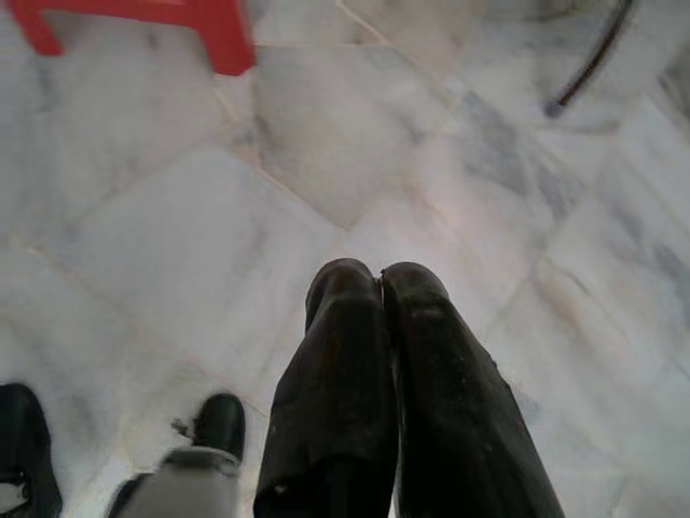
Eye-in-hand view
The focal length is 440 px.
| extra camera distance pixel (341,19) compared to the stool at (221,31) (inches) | 5.3 |
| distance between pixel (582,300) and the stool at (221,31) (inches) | 26.9 |
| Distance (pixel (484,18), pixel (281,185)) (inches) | 19.4 |
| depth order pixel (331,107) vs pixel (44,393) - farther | pixel (331,107) |
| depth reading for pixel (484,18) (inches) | 31.1 |
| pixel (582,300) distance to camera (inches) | 27.9 |
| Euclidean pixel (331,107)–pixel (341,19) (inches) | 6.2 |
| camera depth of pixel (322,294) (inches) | 3.4 |
